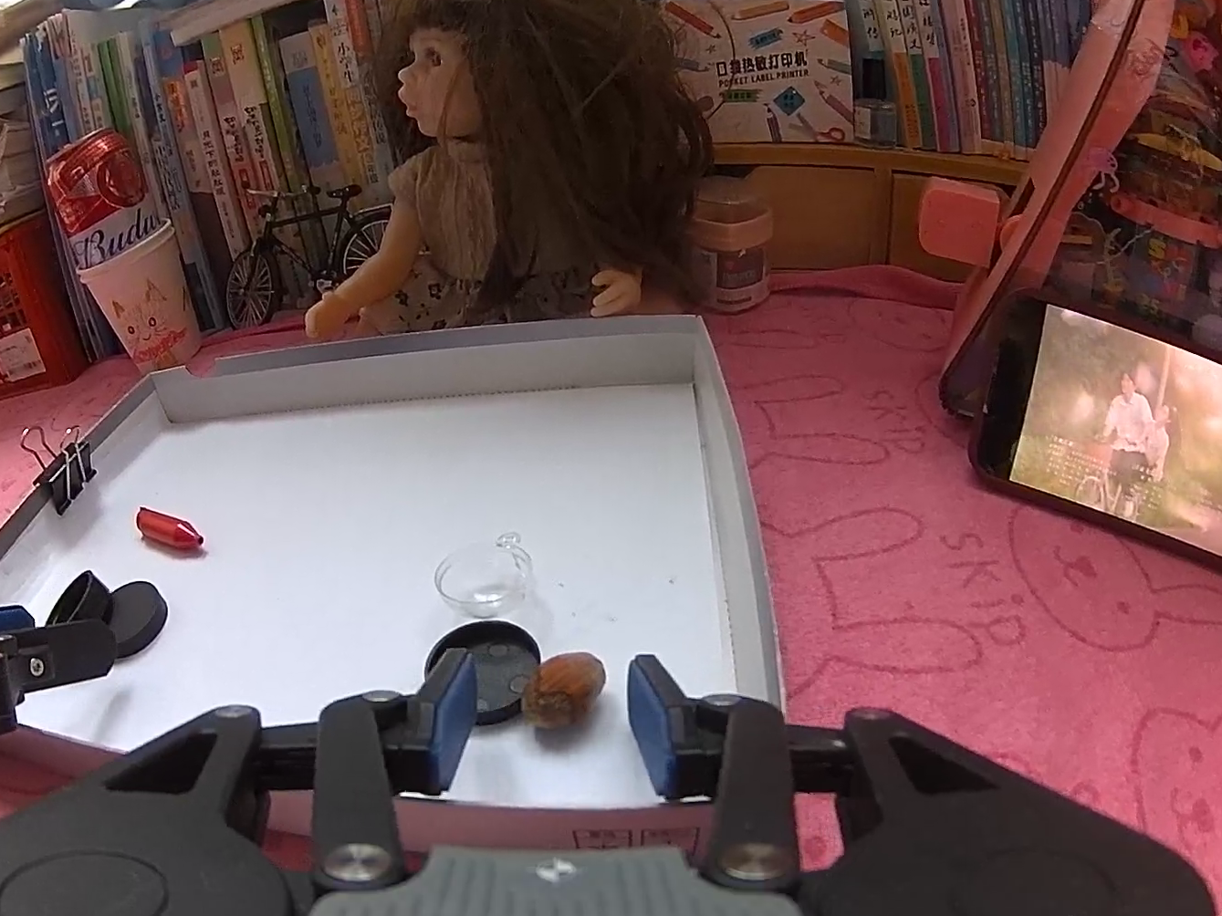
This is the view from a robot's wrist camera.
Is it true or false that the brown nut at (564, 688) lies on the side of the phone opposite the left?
false
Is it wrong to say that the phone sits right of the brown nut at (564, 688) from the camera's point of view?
no
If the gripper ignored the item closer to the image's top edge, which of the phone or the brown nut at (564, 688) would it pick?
the brown nut
